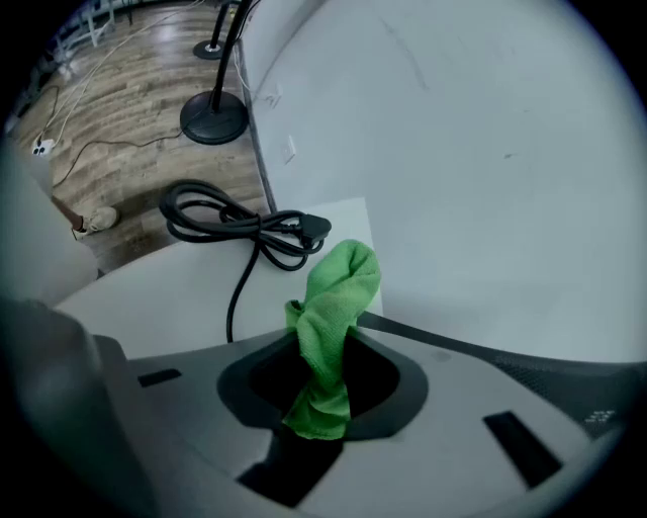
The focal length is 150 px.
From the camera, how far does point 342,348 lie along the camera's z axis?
0.309 ft

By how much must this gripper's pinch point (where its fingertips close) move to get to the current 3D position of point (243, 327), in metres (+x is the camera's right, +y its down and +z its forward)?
(-0.094, 0.037, 0.060)

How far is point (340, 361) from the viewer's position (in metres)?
0.10

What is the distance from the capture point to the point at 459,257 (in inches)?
10.33

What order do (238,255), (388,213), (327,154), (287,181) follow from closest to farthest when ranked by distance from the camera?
(238,255) < (388,213) < (327,154) < (287,181)

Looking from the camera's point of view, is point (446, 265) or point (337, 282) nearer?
point (337, 282)

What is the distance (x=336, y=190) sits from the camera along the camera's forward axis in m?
0.47

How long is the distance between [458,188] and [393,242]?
196 millimetres

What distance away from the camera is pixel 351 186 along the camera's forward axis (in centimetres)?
42.0

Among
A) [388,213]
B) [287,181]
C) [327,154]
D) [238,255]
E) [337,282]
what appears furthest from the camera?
[287,181]

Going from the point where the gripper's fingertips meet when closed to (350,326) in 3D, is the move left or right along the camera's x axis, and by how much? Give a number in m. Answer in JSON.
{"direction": "right", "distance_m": 0.024}

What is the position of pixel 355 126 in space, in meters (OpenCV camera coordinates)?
(0.083, -0.347, 0.337)

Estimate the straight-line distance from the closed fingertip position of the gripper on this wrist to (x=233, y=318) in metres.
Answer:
0.12

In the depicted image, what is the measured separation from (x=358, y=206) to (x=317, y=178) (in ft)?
0.96

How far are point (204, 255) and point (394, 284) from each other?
43.4 cm

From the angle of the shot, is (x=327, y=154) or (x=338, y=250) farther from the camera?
(x=327, y=154)

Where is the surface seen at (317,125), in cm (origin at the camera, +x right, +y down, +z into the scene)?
(-2.2, -43.6, 42.4)

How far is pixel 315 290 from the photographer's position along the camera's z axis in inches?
4.35

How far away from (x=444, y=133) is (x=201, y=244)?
1.423 ft

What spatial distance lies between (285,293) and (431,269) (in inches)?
12.94

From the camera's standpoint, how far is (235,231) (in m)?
0.13

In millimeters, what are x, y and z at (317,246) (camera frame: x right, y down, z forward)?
(-10, -13, 218)

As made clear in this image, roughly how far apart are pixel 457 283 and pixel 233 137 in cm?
124.9

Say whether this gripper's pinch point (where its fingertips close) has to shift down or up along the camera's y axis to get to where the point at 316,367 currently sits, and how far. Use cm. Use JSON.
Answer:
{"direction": "down", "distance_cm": 2.4}

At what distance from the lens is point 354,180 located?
15.90 inches

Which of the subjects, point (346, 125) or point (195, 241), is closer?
point (195, 241)

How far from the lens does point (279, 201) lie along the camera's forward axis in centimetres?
80.4
